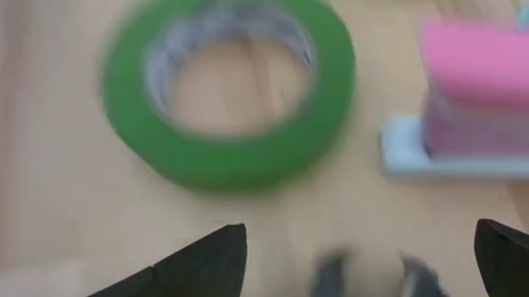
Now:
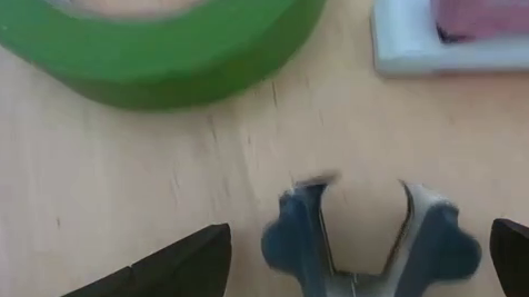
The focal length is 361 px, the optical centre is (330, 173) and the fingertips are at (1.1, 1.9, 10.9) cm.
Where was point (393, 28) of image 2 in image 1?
[396, 147]
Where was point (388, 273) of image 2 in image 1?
out of view
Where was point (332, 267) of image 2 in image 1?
out of view
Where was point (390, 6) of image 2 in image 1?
[394, 131]
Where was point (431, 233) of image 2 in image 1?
[421, 290]
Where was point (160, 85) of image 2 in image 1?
[233, 180]
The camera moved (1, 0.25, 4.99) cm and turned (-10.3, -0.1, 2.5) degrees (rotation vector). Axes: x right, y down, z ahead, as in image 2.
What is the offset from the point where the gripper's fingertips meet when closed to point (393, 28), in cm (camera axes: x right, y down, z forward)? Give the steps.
In image 1: (396, 147)
Lens distortion: small
With the camera's turn undone = (396, 147) rotated by (10.3, 0.1, -2.5) degrees = (396, 77)
Shift in y = 77 - 28 = 49 px
Pixels from centre = 77 - 173 = -96 px
Depth = (focal length * move down - pixels from centre * move ahead) / shift = (361 * 0.25 - (-96) * 4.99) / 49 = (90.25 - (-479.04)) / 49 = 569.29 / 49 = 11.6 cm
Right of the camera = (x - centre x) * depth / focal length = (393 - 330) * 11.6 / 361 = 2.0 cm
Down from the camera = (y - centre y) * depth / focal length = (28 - 173) * 11.6 / 361 = -4.7 cm
Offset = (right, down, depth) - fingertips = (2.0, -4.7, 11.6) - (1.1, 1.9, 10.9) = (0.9, -6.6, 0.7) cm
Would closing now pinch that exact spot? no
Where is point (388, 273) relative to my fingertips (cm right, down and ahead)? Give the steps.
In image 1: out of view, so can't triangulate
Depth: about 9.8 cm
Right of the camera = (x - centre x) * depth / focal length = (388 - 330) * 9.8 / 361 = 1.6 cm
Down from the camera = (y - centre y) * depth / focal length = (273 - 173) * 9.8 / 361 = 2.7 cm
Offset = (right, down, depth) - fingertips = (1.6, 2.7, 9.8) - (1.1, 1.9, 10.9) = (0.5, 0.8, -1.1) cm
Would closing now pinch that exact spot? yes
